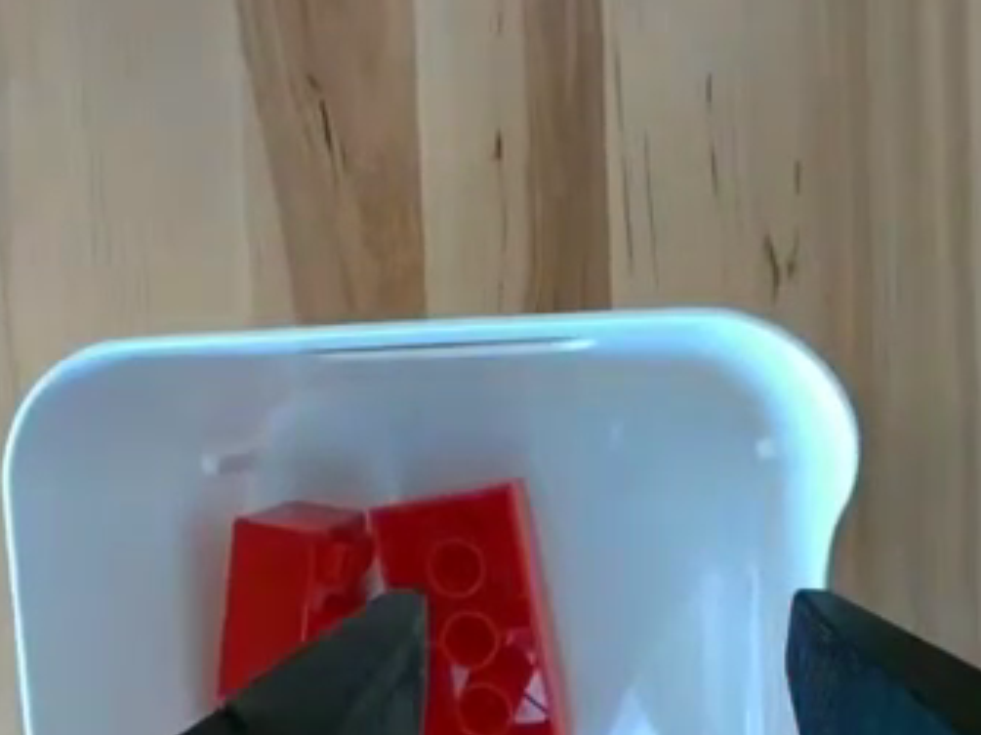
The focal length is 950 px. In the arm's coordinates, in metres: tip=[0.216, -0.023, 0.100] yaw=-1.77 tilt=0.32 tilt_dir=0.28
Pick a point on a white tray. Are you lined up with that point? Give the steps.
White tray: pixel (663, 417)
Where the gripper would land: (656, 523)
Error right in the picture ≈ 0.001 m
Error up in the picture ≈ 0.026 m
Picture right, in the arm's axes = (cos(yaw), sin(yaw)) = (cos(-1.77), sin(-1.77)) = (-0.198, -0.980)
Picture up, in the arm's axes = (-sin(yaw), cos(yaw)) = (0.980, -0.198)
Move = error right × picture right + error up × picture up = 0.001 × (-0.198, -0.980) + 0.026 × (0.980, -0.198) = (0.025, -0.006) m
Goal = tip + move = (0.216, -0.023) + (0.025, -0.006) = (0.241, -0.029) m
Distance to move = √(0.025² + (-0.006)²) = 0.026 m
Lined up (within 0.02 m)? 0.026 ≥ 0.02, so no
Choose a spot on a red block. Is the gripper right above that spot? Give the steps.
Red block: pixel (455, 540)
Where the gripper would land: (656, 523)
Error right in the picture ≈ -0.044 m
Error up in the picture ≈ -0.002 m
Picture right, in the arm's axes = (cos(yaw), sin(yaw)) = (cos(-1.77), sin(-1.77)) = (-0.198, -0.980)
Picture up, in the arm's axes = (-sin(yaw), cos(yaw)) = (0.980, -0.198)
Move = error right × picture right + error up × picture up = -0.044 × (-0.198, -0.980) + (-0.002) × (0.980, -0.198) = (0.007, 0.044) m
Goal = tip + move = (0.216, -0.023) + (0.007, 0.044) = (0.223, 0.021) m
Distance to move = √(0.007² + 0.044²) = 0.045 m
Lined up (within 0.02 m)? 0.045 ≥ 0.02, so no
